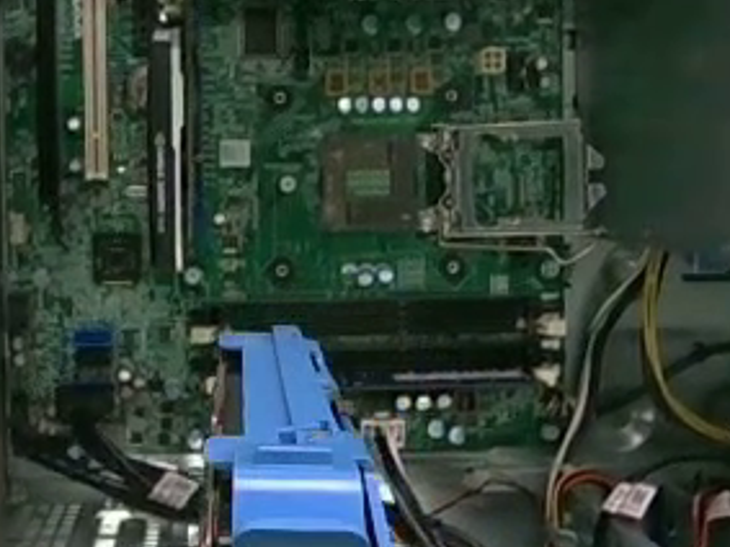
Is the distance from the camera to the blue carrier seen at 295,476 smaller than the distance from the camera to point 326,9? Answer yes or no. Yes.
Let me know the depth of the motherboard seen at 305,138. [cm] I'd estimate 44.3 cm.
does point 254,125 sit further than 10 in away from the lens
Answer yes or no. Yes.
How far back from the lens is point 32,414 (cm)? Point 32,414 sits about 42.9 cm away.
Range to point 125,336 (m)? 0.438 m, roughly.
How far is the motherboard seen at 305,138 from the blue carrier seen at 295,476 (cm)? Somewhere around 31.4 cm.
